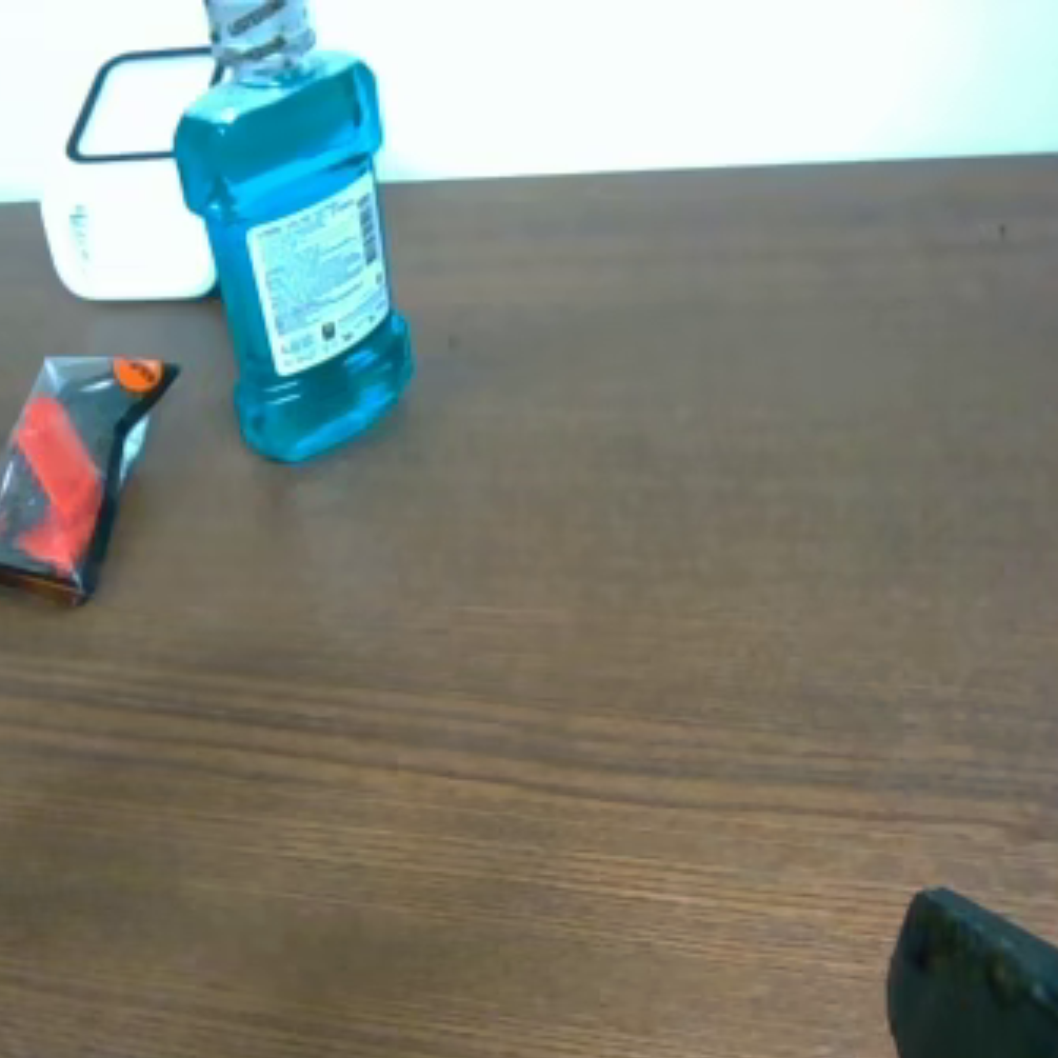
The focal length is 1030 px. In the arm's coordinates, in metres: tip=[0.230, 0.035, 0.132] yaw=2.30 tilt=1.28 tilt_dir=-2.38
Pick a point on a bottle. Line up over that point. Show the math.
Bottle: pixel (282, 131)
Spot straight below the gripper: below the picture
Error right in the picture ~ -0.039 m
Error up in the picture ~ 0.292 m
Picture right, in the arm's axes = (cos(yaw), sin(yaw)) = (cos(2.30), sin(2.30)) = (-0.666, 0.746)
Picture up, in the arm's axes = (-sin(yaw), cos(yaw)) = (-0.746, -0.666)
Move = error right * picture right + error up * picture up = -0.039 * (-0.666, 0.746) + 0.292 * (-0.746, -0.666) = (-0.192, -0.224) m
Goal = tip + move = (0.230, 0.035) + (-0.192, -0.224) = (0.038, -0.189) m
Distance to move = sqrt((-0.192)**2 + (-0.224)**2) = 0.295 m
Already lined up (within 0.02 m)? 0.295 >= 0.02, so no
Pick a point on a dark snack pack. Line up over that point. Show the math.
Dark snack pack: pixel (23, 541)
Spot straight below the gripper: below the picture
Error right in the picture ~ -0.144 m
Error up in the picture ~ 0.221 m
Picture right, in the arm's axes = (cos(yaw), sin(yaw)) = (cos(2.30), sin(2.30)) = (-0.666, 0.746)
Picture up, in the arm's axes = (-sin(yaw), cos(yaw)) = (-0.746, -0.666)
Move = error right * picture right + error up * picture up = -0.144 * (-0.666, 0.746) + 0.221 * (-0.746, -0.666) = (-0.069, -0.255) m
Goal = tip + move = (0.230, 0.035) + (-0.069, -0.255) = (0.161, -0.220) m
Distance to move = sqrt((-0.069)**2 + (-0.255)**2) = 0.264 m
Already lined up (within 0.02 m)? 0.264 >= 0.02, so no
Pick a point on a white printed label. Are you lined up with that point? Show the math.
White printed label: pixel (317, 251)
Spot straight below the gripper: below the picture
Error right in the picture ~ -0.035 m
Error up in the picture ~ 0.295 m
Picture right, in the arm's axes = (cos(yaw), sin(yaw)) = (cos(2.30), sin(2.30)) = (-0.666, 0.746)
Picture up, in the arm's axes = (-sin(yaw), cos(yaw)) = (-0.746, -0.666)
Move = error right * picture right + error up * picture up = -0.035 * (-0.666, 0.746) + 0.295 * (-0.746, -0.666) = (-0.197, -0.223) m
Goal = tip + move = (0.230, 0.035) + (-0.197, -0.223) = (0.033, -0.188) m
Distance to move = sqrt((-0.197)**2 + (-0.223)**2) = 0.298 m
Lined up (within 0.02 m)? 0.298 >= 0.02, so no
